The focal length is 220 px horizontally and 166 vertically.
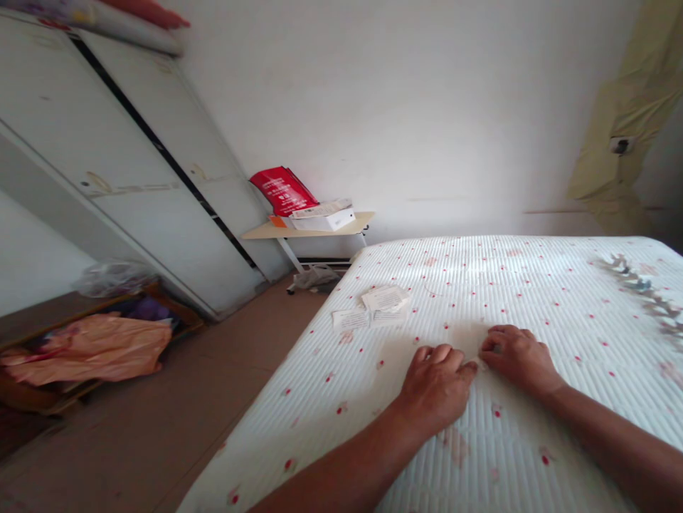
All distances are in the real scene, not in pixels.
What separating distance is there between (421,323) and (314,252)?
1.53 metres

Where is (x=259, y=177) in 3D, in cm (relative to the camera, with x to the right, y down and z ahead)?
(-44.3, -59.7, 144.0)

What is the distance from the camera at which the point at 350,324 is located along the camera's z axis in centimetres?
47.1

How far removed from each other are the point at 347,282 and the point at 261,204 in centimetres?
147.6

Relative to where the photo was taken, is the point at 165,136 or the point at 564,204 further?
the point at 165,136

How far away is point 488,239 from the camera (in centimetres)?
62.2

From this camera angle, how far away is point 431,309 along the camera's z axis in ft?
1.44

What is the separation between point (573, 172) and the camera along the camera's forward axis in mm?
807

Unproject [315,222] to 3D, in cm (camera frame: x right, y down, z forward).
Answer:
(-12.8, -24.3, 130.3)

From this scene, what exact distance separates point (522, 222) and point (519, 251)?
0.80 m

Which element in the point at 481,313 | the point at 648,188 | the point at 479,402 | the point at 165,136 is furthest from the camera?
the point at 165,136

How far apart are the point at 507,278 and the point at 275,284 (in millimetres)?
1801

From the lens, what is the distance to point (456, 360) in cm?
28.5

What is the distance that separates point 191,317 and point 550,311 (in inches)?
73.02

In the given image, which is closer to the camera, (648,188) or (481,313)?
(481,313)

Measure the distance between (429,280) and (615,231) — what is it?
1302 millimetres

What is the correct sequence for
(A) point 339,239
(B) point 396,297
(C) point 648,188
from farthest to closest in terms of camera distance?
1. (A) point 339,239
2. (C) point 648,188
3. (B) point 396,297

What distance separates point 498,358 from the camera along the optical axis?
10.74 inches

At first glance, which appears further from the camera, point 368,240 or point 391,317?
point 368,240

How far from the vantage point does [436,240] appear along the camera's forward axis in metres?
0.71

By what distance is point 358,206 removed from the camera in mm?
1464

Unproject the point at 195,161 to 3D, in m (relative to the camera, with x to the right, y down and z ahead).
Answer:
(-0.774, -0.704, 1.497)

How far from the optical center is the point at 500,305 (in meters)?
0.39
